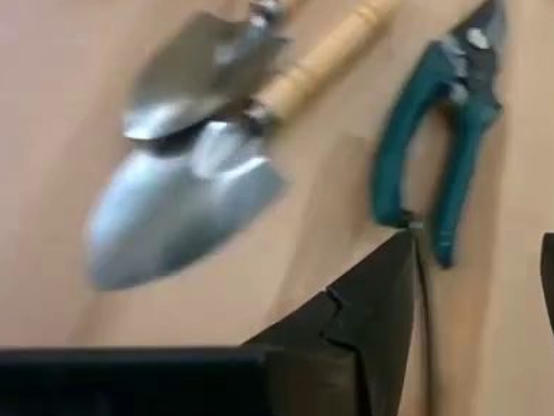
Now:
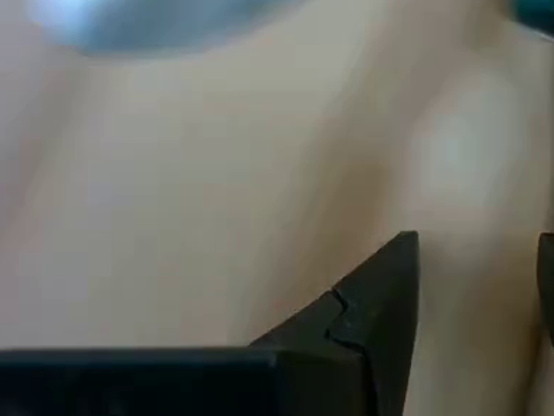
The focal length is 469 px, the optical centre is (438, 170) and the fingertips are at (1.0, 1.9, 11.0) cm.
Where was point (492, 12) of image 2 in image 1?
[361, 220]
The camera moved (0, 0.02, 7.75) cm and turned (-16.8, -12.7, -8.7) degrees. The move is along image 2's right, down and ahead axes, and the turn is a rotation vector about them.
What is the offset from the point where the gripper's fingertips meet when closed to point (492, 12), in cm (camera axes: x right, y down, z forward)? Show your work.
Same point in image 1: (361, 220)
Lens distortion: small
Corrected for the turn = (361, 220) rotated by (16.8, 12.7, 8.7) degrees = (470, 77)
Shift in y = 77 − 12 = 65 px
Pixels from centre = 77 − 170 = -93 px
Depth = (focal length × move down − pixels from centre × move ahead) ÷ shift = (469 × 0.02 − (-93) × 7.75) ÷ 65 = (9.38 − (-720.75)) ÷ 65 = 730.13 ÷ 65 = 11.2 cm
Right of the camera = (x − centre x) × depth ÷ focal length = (492 − 438) × 11.2 ÷ 469 = 1.3 cm
Down from the camera = (y − centre y) × depth ÷ focal length = (12 − 170) × 11.2 ÷ 469 = -3.8 cm
Offset = (right, down, depth) − fingertips = (1.3, -3.8, 11.2) − (1.0, 1.9, 11.0) = (0.3, -5.7, 0.2) cm
Would the fingertips close on that exact spot? no
